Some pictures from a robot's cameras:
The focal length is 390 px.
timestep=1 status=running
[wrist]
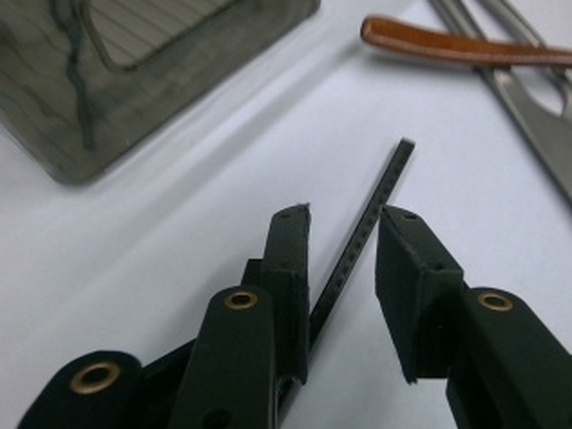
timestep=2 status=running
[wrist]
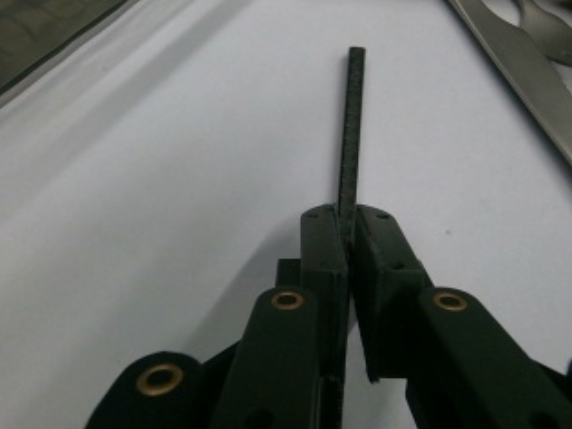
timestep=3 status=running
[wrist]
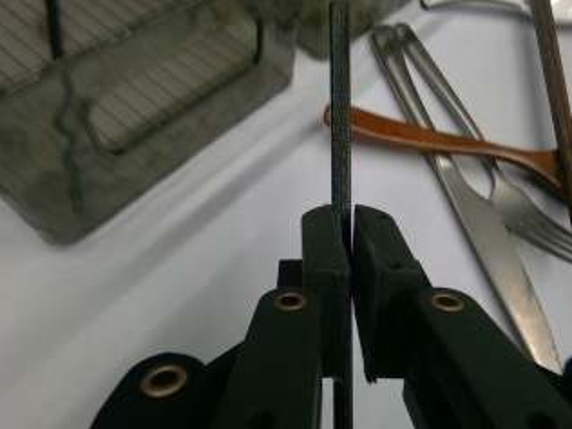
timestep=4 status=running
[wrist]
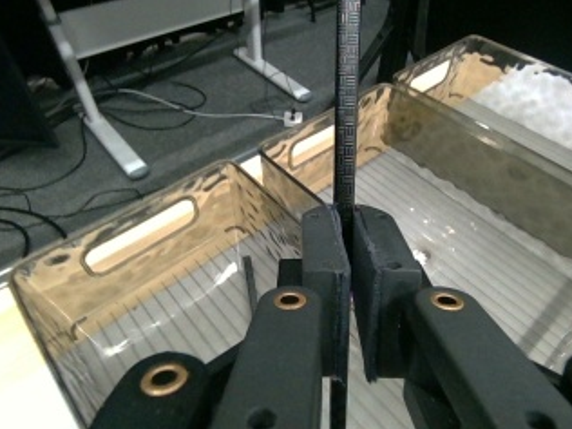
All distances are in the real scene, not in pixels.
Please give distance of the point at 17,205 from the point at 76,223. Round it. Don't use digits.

twenty-two centimetres

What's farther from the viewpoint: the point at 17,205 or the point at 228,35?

the point at 228,35

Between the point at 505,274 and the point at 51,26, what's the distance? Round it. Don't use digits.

one hundred forty-one centimetres

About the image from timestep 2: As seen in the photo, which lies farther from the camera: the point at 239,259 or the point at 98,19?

the point at 98,19

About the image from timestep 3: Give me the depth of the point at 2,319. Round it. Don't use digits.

sixteen centimetres

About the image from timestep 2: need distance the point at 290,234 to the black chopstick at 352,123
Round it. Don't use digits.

four centimetres

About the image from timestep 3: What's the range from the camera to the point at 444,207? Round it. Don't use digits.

nineteen centimetres

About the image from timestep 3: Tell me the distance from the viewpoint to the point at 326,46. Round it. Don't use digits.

twenty-three centimetres

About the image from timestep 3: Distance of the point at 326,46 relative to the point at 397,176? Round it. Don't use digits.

nine centimetres

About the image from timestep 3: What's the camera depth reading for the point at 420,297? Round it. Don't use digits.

seven centimetres

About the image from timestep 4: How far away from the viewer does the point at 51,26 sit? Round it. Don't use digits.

one hundred twenty-two centimetres

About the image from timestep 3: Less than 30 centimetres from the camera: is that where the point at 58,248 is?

yes

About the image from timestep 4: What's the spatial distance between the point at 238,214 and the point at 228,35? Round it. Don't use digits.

one hundred eighty-five centimetres

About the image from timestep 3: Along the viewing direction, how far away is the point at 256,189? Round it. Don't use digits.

twenty centimetres

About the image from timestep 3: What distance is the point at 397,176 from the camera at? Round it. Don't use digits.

twenty centimetres

